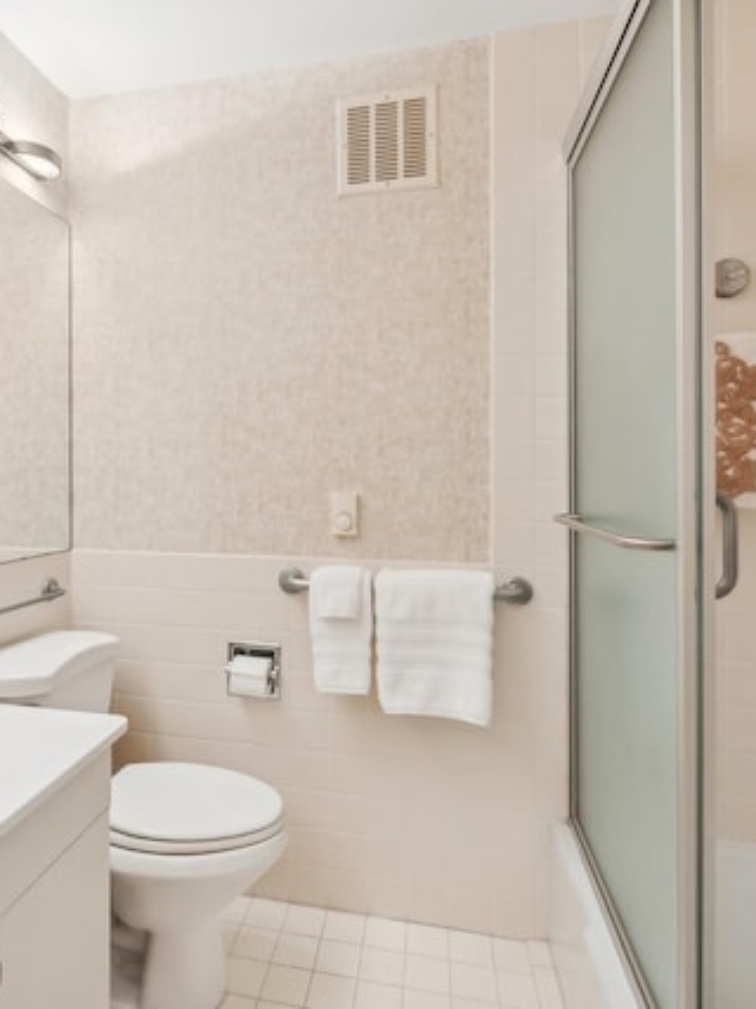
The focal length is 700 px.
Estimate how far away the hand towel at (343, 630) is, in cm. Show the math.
Opposite edges: (341, 565), (341, 696)
True span ≈ 32.2 cm
Span in pixels = 696 − 565 = 131 px
Distance from the camera = focal length × true span / span in pixels = 700 × 32.2 / 131 = 172.1 cm
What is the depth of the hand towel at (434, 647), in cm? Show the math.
Opposite edges: (436, 568), (436, 718)
True span ≈ 35.8 cm
Span in pixels = 718 − 568 = 150 px
Distance from the camera = focal length × true span / span in pixels = 700 × 35.8 / 150 = 167.1 cm
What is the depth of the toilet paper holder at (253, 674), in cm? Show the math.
Opposite edges: (253, 642), (253, 698)
True span ≈ 14.7 cm
Span in pixels = 698 − 642 = 56 px
Distance from the camera = focal length × true span / span in pixels = 700 × 14.7 / 56 = 183.8 cm
